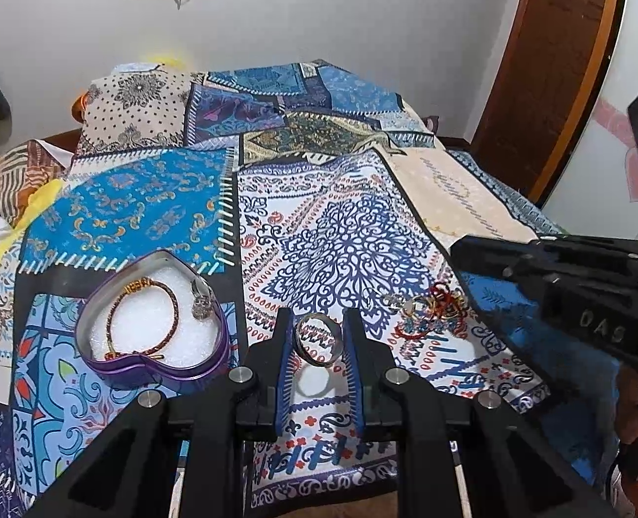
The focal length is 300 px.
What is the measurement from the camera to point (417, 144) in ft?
1.951

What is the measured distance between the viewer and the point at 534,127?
55.03 inches

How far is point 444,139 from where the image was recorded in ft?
6.711

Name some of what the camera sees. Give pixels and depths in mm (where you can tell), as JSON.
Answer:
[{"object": "bangle", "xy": [319, 338]}, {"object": "tin", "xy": [221, 343], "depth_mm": 163}, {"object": "white wall", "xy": [345, 13], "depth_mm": 1138}]

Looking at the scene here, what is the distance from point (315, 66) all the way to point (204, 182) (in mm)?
640

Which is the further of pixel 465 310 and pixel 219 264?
pixel 219 264

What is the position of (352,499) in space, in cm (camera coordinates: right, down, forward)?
(1.4, 10.4, 9.9)

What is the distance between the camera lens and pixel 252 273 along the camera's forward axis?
242mm

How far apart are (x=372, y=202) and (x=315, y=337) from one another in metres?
0.136

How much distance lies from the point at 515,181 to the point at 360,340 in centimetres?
205.6

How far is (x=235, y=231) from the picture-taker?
0.865ft

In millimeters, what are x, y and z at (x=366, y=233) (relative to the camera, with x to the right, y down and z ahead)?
(36, -19, 226)

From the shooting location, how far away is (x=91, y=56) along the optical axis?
0.834 meters

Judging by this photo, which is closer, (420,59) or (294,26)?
(294,26)

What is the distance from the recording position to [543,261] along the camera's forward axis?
11.4cm

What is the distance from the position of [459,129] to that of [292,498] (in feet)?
8.051

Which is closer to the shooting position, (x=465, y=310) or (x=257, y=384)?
(x=257, y=384)

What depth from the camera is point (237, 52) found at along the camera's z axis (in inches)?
45.08
